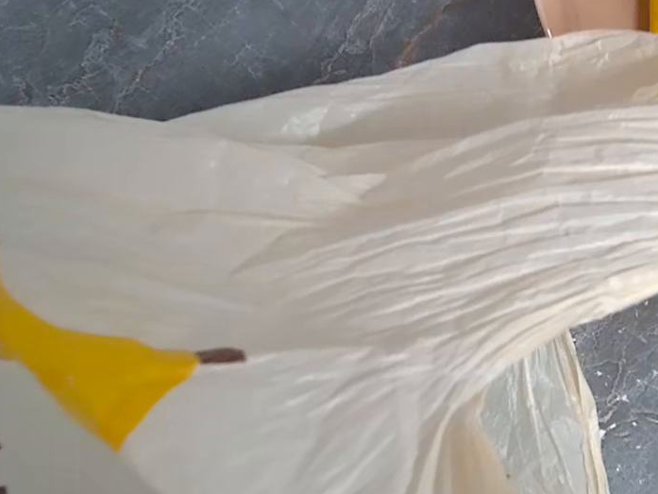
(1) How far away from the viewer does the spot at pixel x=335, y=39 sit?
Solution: 32.9 cm
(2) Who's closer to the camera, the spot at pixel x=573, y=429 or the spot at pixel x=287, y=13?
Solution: the spot at pixel x=573, y=429
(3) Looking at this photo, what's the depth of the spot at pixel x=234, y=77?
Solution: 32.4 cm
